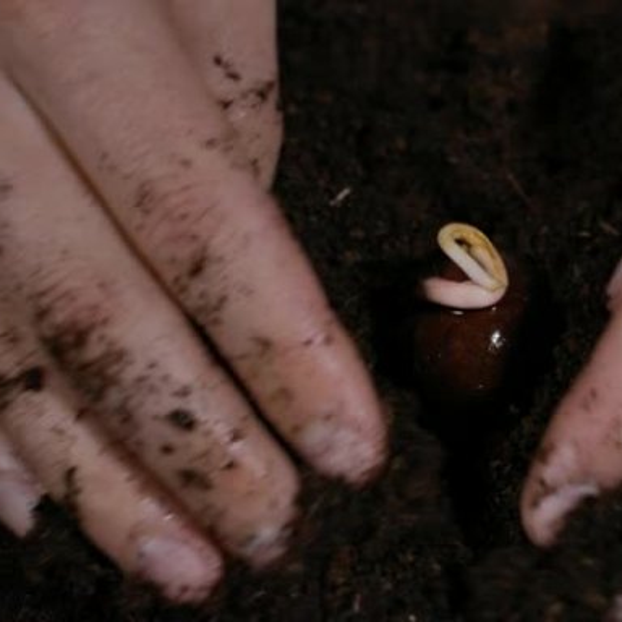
### Does the germinating chestnut have a width larger than 0.7 cm? Answer yes or no.
yes

### How wide must the gripper open to fit around the curved sprout?
around 1.3 cm

### From this vantage point, how far off is the curved sprout?
around 28.0 cm

